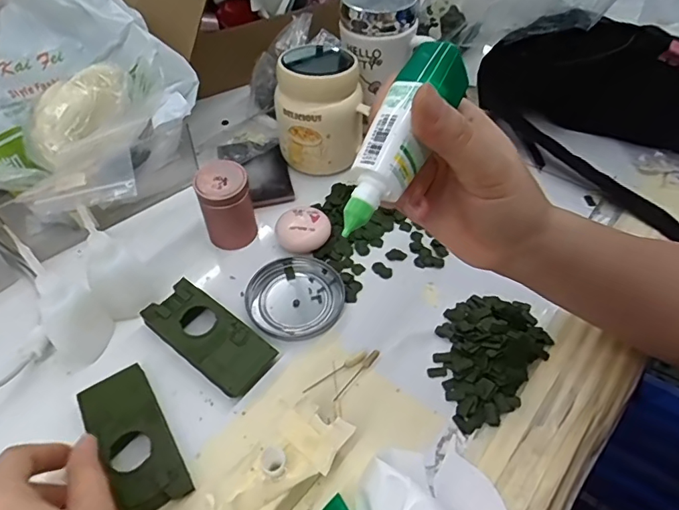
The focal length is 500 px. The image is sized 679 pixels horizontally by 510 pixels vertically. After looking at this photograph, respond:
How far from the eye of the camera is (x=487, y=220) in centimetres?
25.0

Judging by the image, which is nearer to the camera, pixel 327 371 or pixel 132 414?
pixel 132 414

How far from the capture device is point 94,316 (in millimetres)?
378

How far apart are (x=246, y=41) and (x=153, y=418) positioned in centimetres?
44.2

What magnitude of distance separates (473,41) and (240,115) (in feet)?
0.96

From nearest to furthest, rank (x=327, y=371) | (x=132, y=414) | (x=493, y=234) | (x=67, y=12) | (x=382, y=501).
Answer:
(x=493, y=234) < (x=382, y=501) < (x=132, y=414) < (x=327, y=371) < (x=67, y=12)

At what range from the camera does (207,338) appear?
1.227 feet

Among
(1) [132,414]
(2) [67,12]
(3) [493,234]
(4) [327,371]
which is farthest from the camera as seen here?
(2) [67,12]

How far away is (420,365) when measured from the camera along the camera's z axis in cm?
37.5

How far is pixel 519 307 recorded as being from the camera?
1.308 ft

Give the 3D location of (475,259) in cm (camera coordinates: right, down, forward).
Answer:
(7.8, 0.3, 28.6)

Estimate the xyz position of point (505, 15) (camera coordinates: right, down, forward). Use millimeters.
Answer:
(176, -253, 525)

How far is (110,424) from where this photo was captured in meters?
0.33

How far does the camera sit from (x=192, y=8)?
485mm

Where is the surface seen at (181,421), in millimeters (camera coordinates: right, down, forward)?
(-111, 117, 350)

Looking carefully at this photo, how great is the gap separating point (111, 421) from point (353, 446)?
0.528ft

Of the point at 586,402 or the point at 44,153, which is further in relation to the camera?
the point at 44,153

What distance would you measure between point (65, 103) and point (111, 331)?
0.614 ft

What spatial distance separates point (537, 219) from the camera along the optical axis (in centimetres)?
25.8

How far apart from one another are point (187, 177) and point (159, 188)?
1.15 inches

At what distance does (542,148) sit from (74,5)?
471 millimetres

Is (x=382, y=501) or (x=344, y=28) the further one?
(x=344, y=28)

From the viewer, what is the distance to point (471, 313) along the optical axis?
39.7cm
